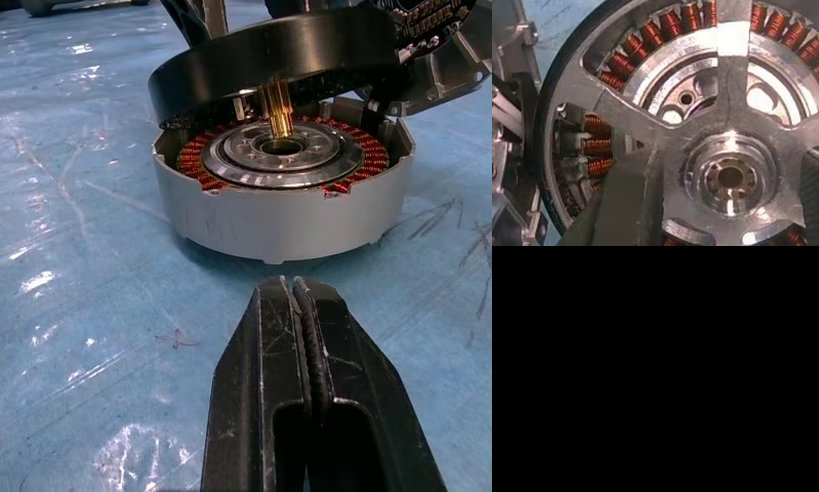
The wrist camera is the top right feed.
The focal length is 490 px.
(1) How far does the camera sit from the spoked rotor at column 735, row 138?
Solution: 0.107 metres
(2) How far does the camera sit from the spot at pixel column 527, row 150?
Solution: 0.112 metres
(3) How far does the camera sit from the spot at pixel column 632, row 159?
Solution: 0.098 metres
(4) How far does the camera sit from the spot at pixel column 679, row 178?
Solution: 0.111 metres
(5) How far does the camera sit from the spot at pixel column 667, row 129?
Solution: 0.112 metres
